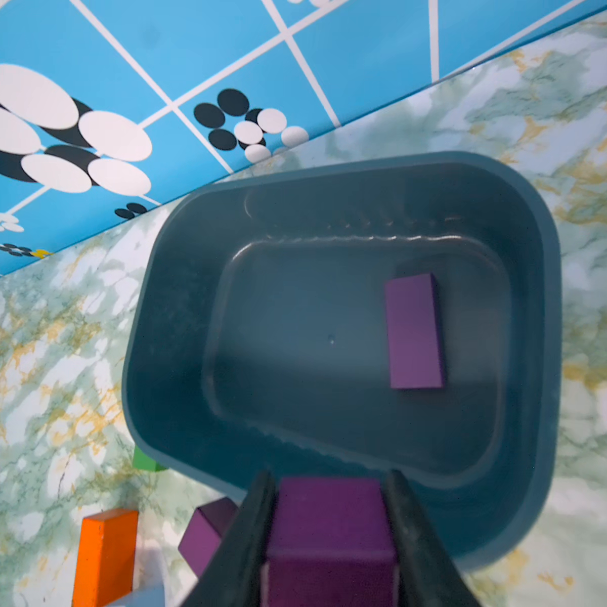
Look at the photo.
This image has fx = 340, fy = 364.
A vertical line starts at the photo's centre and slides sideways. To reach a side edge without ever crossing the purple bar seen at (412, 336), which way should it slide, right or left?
left
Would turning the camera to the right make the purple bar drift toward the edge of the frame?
no
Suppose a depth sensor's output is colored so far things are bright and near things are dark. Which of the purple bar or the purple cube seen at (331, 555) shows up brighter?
the purple bar
